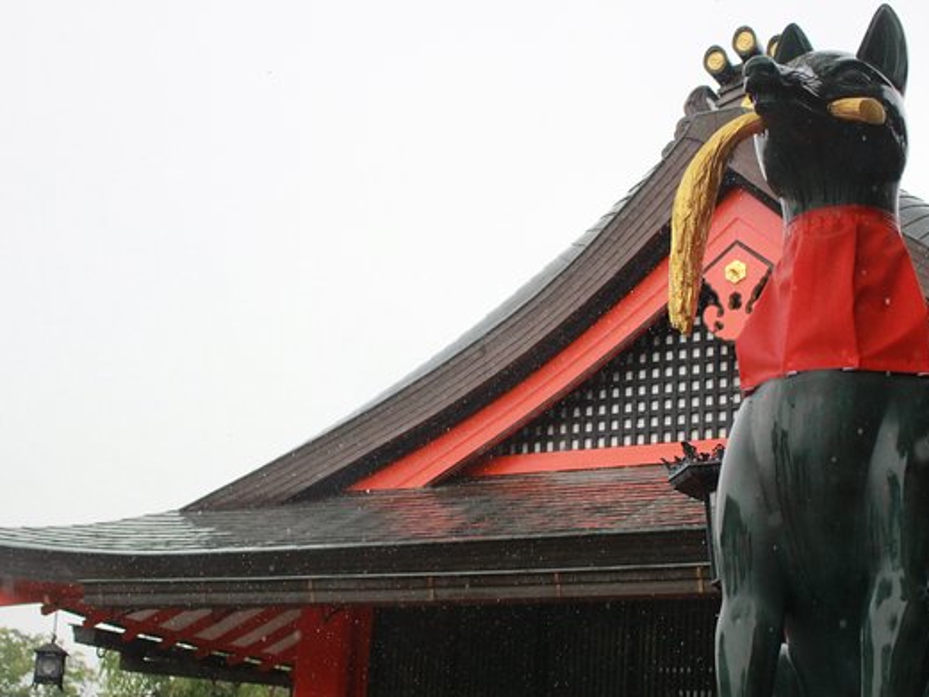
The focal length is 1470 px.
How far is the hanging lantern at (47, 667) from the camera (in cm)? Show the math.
Edges: (54, 638), (54, 687)
Physical size ~ 32.5 cm
Apparent size = 687 - 638 = 49 px
Depth = focal length * physical size / apparent size = 1470 * 32.5 / 49 = 975.0 cm
